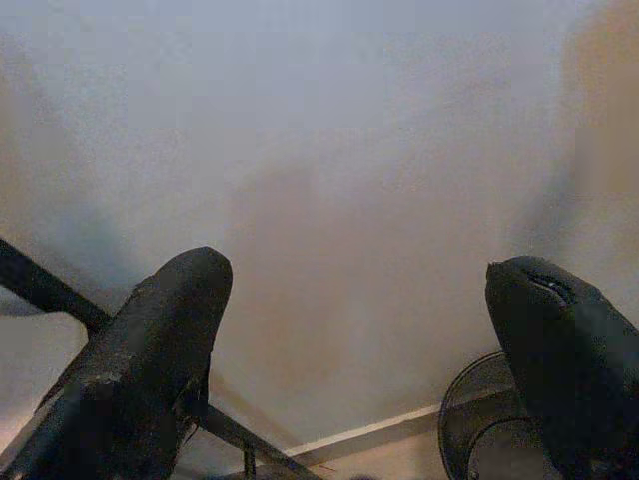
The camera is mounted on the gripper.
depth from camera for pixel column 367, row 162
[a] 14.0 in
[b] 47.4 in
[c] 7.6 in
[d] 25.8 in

a

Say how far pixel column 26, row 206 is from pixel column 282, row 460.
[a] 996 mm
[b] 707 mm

b

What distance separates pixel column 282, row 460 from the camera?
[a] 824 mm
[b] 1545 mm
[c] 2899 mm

a

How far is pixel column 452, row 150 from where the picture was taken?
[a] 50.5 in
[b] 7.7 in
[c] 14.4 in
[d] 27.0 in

c

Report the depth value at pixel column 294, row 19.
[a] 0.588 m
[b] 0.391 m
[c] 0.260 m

c

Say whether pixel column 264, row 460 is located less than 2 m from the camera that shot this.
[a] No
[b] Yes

b

